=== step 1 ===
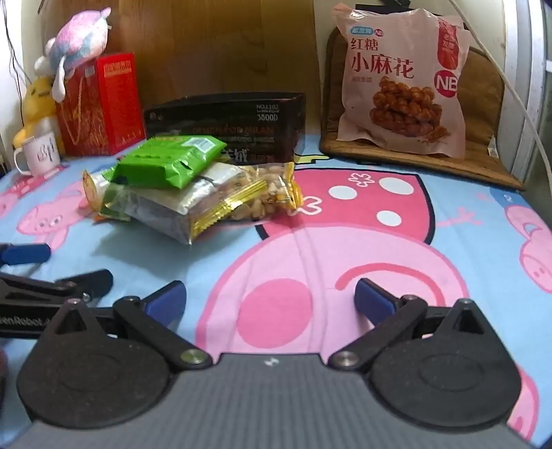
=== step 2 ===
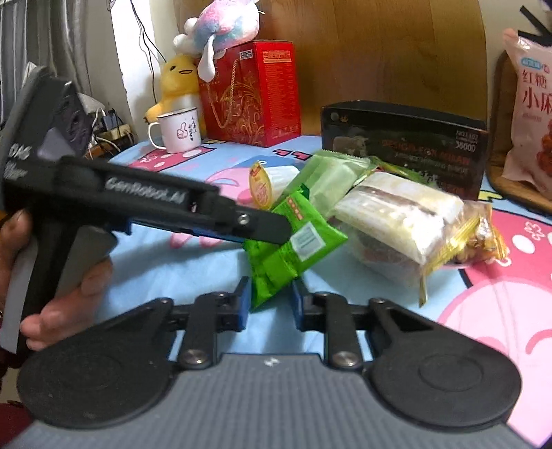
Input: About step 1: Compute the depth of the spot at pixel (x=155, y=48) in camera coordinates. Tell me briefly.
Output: It's 397 mm away.
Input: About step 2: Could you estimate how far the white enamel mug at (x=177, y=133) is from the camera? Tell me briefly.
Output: I'd estimate 482 mm.
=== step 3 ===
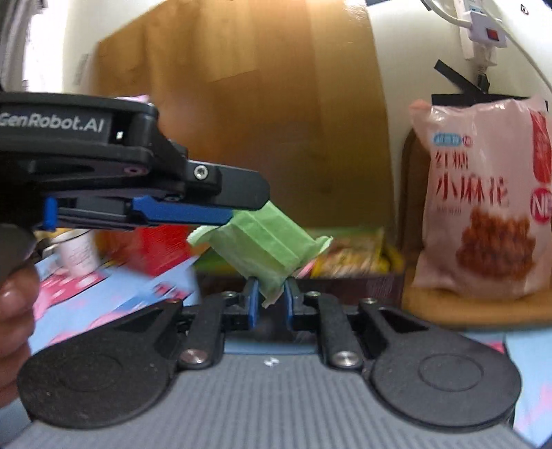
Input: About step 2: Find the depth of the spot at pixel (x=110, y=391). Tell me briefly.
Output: It's roughly 38 mm from the lens.
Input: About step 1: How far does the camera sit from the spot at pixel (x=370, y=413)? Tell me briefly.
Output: Maybe 37 mm.
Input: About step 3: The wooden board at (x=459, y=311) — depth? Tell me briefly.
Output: The camera is 210 mm from the wooden board at (x=459, y=311).
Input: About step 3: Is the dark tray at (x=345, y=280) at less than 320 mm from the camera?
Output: yes
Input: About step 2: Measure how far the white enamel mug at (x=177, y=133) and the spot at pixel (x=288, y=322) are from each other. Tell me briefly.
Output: Just about 457 mm.
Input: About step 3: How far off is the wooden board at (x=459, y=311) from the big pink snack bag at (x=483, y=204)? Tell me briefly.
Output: Best guess: 119 mm.
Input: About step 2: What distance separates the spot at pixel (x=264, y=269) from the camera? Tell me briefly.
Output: Close to 156 mm.
